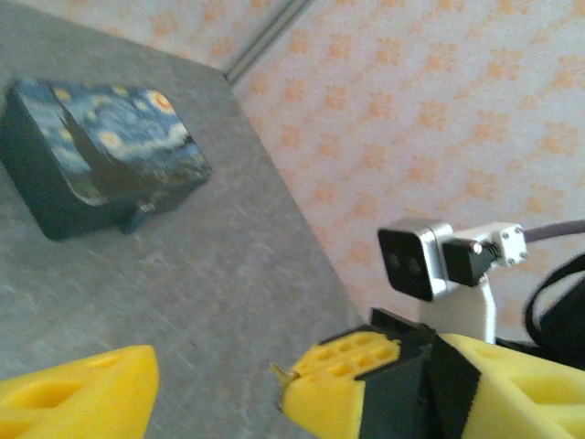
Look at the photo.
What is the distance between the camera and the spot at 387,165, in mm?
665
For this image, is the camera closer to the spot at 482,64 or not, when compared with the spot at 39,61?
no
depth from camera for the spot at 437,354
Use mm.
89
